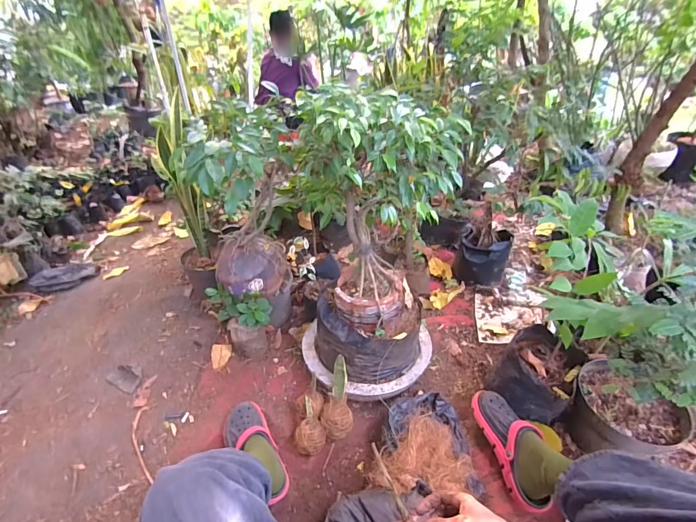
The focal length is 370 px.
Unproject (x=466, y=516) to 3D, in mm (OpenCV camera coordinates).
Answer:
(163, 353, 501)

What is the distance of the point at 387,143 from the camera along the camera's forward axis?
0.673 m

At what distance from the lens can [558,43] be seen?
1925mm

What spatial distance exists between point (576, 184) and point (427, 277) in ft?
1.814

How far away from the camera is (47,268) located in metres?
1.499

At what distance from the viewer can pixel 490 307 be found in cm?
126.3

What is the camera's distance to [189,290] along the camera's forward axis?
143.5 centimetres

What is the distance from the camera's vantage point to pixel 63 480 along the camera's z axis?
85.9cm

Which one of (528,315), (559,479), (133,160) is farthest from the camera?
(133,160)

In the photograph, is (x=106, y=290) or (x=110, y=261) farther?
(x=110, y=261)

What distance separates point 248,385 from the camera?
105.7 cm

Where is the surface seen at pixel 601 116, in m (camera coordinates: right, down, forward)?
(1.476, -0.836, 2.199)

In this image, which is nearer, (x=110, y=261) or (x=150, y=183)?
(x=110, y=261)

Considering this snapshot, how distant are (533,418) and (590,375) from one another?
16.8cm

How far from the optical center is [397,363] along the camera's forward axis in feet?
3.141

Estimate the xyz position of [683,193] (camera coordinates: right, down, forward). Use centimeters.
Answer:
(168.4, -33.3, 188.2)

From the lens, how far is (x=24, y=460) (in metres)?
0.910

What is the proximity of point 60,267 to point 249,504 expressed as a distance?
1470mm

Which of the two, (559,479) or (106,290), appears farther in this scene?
(106,290)

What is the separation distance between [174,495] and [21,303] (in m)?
1.369

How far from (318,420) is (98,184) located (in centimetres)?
197.6

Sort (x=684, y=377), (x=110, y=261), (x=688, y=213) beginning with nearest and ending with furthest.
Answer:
(x=684, y=377) < (x=110, y=261) < (x=688, y=213)

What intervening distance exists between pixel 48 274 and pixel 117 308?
0.377 meters
